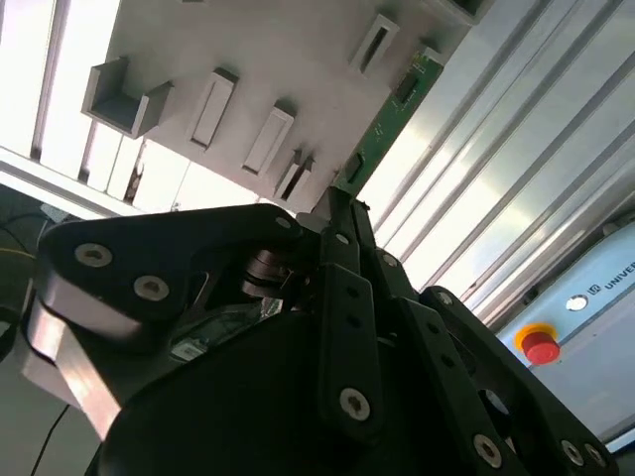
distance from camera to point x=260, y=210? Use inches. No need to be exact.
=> 5
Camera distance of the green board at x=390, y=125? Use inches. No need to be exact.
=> 7
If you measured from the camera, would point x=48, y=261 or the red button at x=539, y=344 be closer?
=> point x=48, y=261
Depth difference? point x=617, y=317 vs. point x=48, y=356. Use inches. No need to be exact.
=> 11
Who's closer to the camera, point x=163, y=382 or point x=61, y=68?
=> point x=163, y=382
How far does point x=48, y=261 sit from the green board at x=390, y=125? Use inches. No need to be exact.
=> 6
